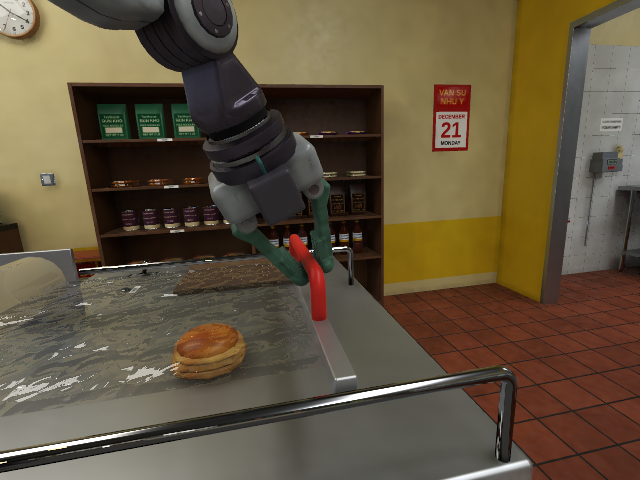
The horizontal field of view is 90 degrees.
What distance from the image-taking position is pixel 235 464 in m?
0.236

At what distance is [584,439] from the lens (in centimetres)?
137.4

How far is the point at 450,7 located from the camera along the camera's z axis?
2616mm

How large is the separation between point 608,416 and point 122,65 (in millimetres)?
3496

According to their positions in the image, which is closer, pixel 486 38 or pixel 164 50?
pixel 164 50

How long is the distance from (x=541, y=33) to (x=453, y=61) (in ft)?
2.140

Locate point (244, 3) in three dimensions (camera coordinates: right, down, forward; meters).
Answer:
(-0.547, -1.715, 2.324)

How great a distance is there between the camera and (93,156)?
6.918 feet

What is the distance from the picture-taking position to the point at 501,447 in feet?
0.746

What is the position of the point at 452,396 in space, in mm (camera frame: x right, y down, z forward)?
(122, 145, 296)

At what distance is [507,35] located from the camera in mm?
2756

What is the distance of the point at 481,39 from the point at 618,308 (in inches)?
97.38

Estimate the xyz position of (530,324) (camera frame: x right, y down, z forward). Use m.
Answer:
(1.557, 0.625, 2.371)

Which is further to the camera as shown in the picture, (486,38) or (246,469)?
(486,38)

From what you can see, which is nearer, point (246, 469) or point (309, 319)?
point (246, 469)

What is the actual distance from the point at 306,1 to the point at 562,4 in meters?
1.872

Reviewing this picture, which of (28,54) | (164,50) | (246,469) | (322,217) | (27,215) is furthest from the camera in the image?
(27,215)

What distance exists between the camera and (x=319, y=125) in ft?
8.413

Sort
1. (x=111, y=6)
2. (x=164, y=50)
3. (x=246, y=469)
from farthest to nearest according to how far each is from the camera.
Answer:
(x=246, y=469) → (x=164, y=50) → (x=111, y=6)

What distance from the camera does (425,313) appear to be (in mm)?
2621

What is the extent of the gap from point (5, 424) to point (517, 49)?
11.942 feet

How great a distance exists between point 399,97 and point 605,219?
2596 millimetres

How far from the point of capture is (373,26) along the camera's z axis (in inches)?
99.55
